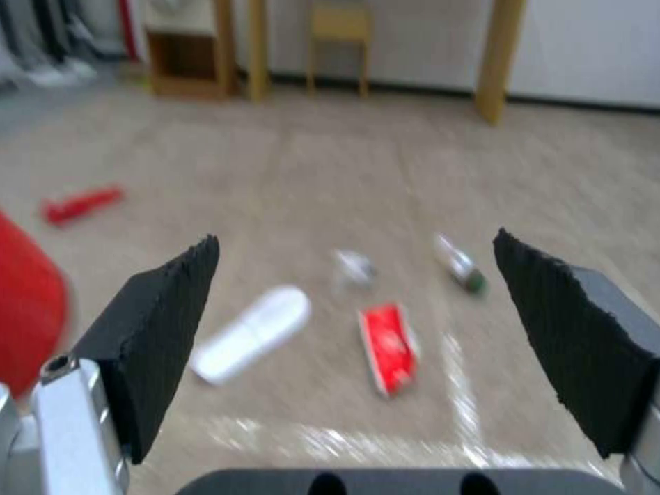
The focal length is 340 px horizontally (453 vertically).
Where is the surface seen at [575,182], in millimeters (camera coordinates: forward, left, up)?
(1408, -1031, 204)

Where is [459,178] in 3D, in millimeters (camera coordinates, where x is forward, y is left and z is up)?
(1372, -528, 210)

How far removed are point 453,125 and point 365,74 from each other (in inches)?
23.35

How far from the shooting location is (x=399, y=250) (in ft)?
3.28

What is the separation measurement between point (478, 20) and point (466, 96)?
34.5 centimetres

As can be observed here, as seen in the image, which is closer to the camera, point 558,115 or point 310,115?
point 310,115

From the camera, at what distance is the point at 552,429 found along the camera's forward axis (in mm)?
619

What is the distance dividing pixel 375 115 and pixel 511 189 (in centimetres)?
81.6

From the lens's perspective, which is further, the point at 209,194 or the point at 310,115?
the point at 310,115

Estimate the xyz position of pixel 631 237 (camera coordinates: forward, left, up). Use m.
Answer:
(1.117, -1.006, 0.024)

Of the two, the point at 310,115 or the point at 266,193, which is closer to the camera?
the point at 266,193

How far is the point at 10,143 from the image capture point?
1.38 meters

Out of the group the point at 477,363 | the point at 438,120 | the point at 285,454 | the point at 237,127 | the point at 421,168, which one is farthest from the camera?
the point at 438,120

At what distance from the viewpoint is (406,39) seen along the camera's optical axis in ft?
7.15

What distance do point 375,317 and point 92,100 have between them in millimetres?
1880

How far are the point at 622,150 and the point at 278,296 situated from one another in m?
1.90

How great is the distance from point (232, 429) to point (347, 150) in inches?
44.06

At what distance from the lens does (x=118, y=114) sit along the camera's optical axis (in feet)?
5.55

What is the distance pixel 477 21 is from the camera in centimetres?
211.6

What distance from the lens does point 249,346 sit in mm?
712

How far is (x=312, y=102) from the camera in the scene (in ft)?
6.58

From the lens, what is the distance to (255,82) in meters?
1.94

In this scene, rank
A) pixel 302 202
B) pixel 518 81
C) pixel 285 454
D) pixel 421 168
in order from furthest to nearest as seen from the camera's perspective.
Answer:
pixel 518 81 > pixel 421 168 > pixel 302 202 > pixel 285 454
